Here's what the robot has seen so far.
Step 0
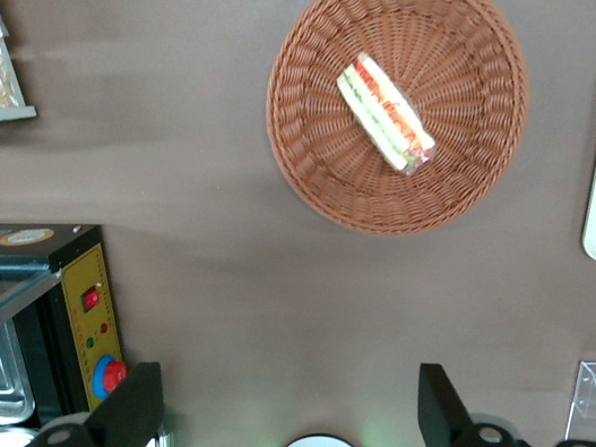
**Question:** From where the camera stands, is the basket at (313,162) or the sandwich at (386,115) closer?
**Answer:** the sandwich

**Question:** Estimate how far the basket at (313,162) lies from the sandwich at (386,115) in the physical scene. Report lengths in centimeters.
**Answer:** approximately 12.7 centimeters

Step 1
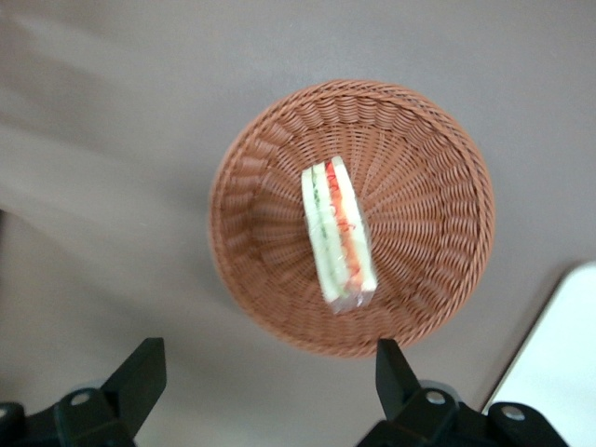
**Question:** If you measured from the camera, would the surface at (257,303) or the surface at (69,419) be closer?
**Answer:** the surface at (69,419)

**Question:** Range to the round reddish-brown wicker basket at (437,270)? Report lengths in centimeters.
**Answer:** approximately 40.9 centimeters

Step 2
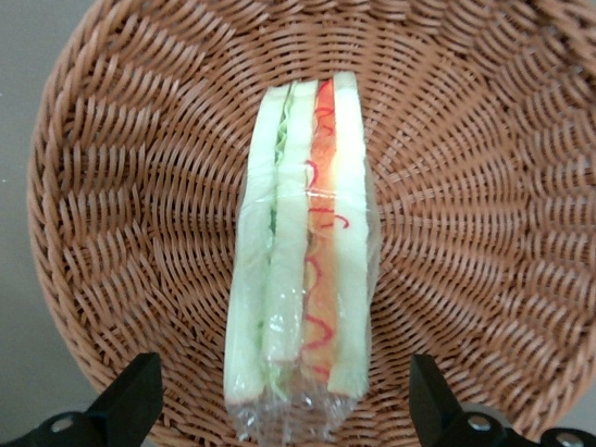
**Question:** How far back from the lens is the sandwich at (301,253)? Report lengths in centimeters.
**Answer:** approximately 14.9 centimeters

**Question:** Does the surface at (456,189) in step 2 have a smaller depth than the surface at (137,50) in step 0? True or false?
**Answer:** true

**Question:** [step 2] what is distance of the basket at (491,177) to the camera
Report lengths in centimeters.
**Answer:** approximately 22.5 centimeters

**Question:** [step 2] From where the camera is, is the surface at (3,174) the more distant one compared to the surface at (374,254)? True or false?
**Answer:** true

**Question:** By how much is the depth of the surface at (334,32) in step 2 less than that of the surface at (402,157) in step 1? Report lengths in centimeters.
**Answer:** 17.3 centimeters

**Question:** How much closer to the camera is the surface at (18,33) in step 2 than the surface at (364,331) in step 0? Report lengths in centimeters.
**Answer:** 39.7 centimeters

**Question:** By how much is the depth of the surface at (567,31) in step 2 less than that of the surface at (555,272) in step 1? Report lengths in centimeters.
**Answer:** 25.3 centimeters

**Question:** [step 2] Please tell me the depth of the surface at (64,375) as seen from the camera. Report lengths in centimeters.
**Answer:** approximately 28.1 centimeters

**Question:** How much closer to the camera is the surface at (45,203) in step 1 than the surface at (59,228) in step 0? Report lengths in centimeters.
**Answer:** 16.3 centimeters

